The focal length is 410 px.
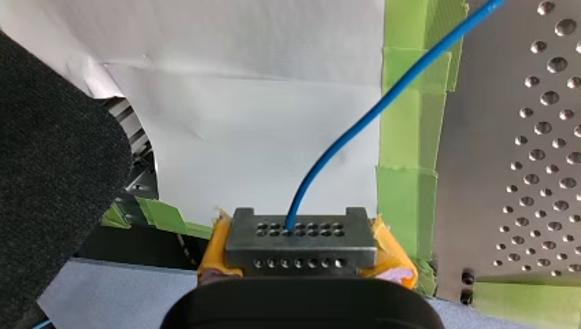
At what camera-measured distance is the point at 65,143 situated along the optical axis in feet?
1.283

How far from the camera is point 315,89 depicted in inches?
11.41

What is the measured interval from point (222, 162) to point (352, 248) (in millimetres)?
296

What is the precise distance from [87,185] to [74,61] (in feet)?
0.399

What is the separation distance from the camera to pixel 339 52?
263 millimetres

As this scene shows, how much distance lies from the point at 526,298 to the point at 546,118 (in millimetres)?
172

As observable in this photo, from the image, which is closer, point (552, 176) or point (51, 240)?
point (552, 176)

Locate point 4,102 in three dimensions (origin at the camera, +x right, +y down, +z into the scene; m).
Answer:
(-0.256, -0.066, 0.368)

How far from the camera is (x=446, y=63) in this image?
0.240 m

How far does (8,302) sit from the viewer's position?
33.2 centimetres

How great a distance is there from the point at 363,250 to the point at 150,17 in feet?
0.936

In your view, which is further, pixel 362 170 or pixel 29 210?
pixel 29 210

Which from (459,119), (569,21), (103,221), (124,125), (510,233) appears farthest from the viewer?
(103,221)

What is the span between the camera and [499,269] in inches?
13.14

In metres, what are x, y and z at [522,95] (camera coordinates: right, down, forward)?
(0.130, -0.046, 0.234)

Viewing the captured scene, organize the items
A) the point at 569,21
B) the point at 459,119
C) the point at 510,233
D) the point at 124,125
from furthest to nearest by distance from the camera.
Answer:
1. the point at 124,125
2. the point at 510,233
3. the point at 459,119
4. the point at 569,21

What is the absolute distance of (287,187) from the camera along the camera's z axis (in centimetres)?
37.2

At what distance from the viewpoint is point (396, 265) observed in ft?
0.388

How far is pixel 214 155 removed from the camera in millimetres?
397

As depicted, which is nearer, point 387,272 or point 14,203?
point 387,272

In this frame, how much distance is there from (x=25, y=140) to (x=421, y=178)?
0.340 meters

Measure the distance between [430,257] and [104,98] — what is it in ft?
1.143

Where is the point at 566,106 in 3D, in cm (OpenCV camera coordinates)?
(15.2, -3.9, 22.9)
